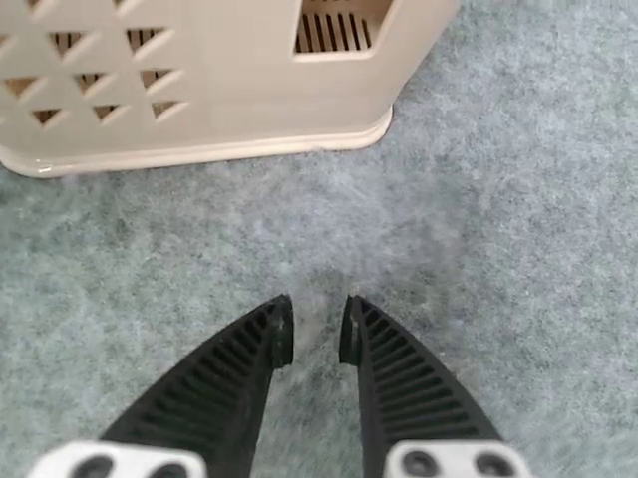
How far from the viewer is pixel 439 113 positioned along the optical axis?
0.184m

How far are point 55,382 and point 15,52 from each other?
9.3cm

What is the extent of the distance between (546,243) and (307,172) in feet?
0.323

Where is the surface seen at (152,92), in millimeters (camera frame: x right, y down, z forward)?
(-46, -39, 119)

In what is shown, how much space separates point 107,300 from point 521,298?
146 millimetres

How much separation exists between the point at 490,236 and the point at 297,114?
0.287 feet

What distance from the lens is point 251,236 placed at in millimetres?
156

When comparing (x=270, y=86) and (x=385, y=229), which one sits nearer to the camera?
(x=270, y=86)

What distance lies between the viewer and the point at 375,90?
139 mm

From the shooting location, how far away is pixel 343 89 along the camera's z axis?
0.444ft

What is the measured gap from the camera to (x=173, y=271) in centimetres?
14.9

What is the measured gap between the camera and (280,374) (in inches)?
5.77

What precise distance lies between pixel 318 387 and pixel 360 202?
0.220 ft

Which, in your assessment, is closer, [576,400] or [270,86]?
[270,86]

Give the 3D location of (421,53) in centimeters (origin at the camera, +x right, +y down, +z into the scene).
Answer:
(2.6, -5.3, 12.7)

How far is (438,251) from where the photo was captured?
0.551 feet

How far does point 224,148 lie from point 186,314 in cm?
5.8

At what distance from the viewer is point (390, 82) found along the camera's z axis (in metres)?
0.137

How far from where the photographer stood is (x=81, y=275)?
0.143m

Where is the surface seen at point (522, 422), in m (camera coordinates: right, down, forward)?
(0.068, 0.064, 0.158)

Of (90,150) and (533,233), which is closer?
(90,150)
